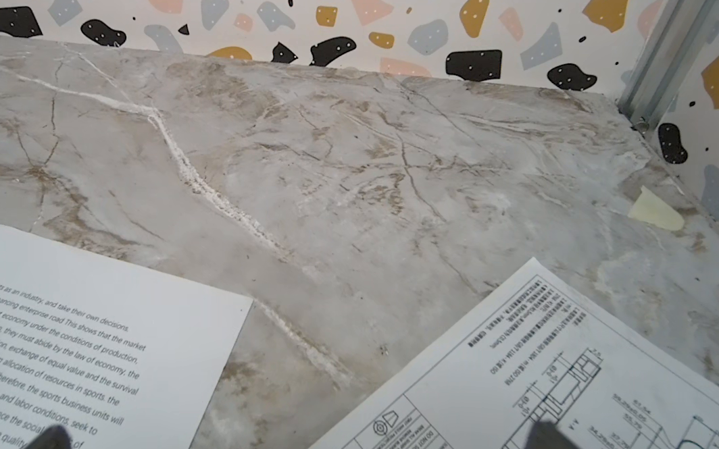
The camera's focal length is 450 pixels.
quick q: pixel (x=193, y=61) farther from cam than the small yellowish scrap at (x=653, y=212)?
yes
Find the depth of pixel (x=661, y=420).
Maybe 22.9 centimetres.
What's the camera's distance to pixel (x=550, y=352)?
Around 24.6 centimetres.
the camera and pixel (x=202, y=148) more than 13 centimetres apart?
yes
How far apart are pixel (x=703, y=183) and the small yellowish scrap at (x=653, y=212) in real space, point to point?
They're about 14.1 centimetres apart.
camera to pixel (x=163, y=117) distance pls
Roughly 34.6 centimetres from the viewpoint.
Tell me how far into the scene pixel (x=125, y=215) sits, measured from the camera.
Around 26.6 centimetres.
